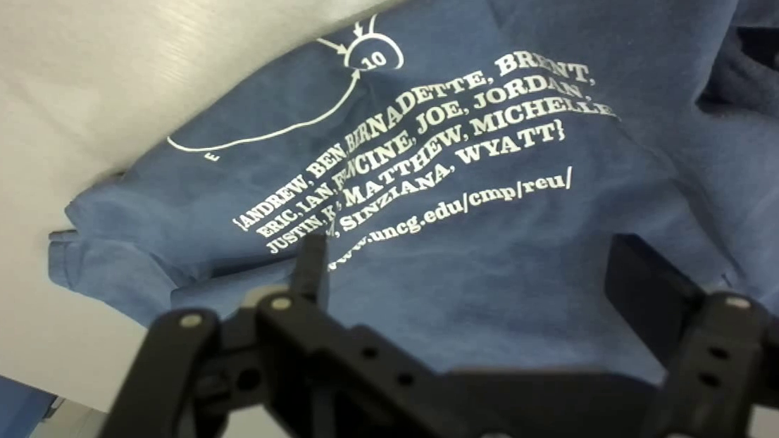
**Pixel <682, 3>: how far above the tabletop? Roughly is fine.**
Approximately 35 mm

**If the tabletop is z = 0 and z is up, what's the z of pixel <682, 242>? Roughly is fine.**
Approximately 36 mm

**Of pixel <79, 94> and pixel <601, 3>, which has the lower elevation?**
Pixel <79, 94>

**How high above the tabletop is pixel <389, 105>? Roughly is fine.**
Approximately 18 mm

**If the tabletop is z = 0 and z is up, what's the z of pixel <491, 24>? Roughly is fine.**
Approximately 17 mm

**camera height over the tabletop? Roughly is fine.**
Approximately 246 mm

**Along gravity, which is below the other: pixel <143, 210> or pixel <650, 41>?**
Pixel <143, 210>

